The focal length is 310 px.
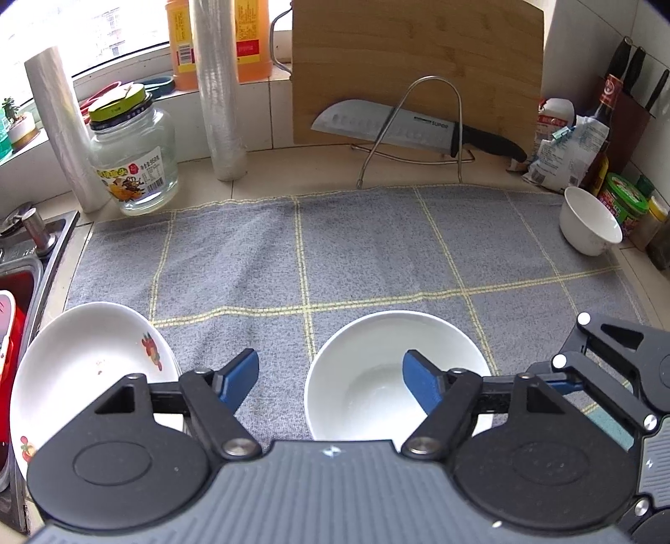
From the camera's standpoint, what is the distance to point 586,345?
0.121 m

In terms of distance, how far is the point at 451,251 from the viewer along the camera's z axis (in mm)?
322

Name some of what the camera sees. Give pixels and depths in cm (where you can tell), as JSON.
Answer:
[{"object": "small white bowl", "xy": [590, 221]}, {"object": "wooden cutting board", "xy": [418, 62], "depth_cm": 29.2}, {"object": "sink", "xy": [25, 268]}, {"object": "knife", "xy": [402, 125], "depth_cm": 33.1}, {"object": "glass jar", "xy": [134, 159]}, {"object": "grey checked towel", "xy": [368, 247], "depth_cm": 31.5}]

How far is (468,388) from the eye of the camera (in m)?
0.086

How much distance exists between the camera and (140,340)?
0.208 meters

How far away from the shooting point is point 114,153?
262 millimetres

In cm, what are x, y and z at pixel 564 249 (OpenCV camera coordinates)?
(31.8, -4.3, 34.1)

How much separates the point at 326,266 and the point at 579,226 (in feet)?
1.083

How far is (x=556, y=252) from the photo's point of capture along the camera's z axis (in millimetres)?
336

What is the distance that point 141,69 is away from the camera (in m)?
0.354

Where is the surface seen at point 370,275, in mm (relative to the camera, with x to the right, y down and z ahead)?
(37, -6, 296)

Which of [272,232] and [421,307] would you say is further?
[272,232]

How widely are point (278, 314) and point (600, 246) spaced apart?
0.411 metres

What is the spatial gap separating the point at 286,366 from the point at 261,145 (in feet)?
1.074

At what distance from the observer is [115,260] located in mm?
292

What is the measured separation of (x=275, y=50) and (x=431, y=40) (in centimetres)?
21.7

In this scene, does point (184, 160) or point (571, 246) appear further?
point (184, 160)

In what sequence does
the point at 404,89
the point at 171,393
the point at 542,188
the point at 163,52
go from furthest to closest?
the point at 542,188 > the point at 163,52 > the point at 404,89 > the point at 171,393
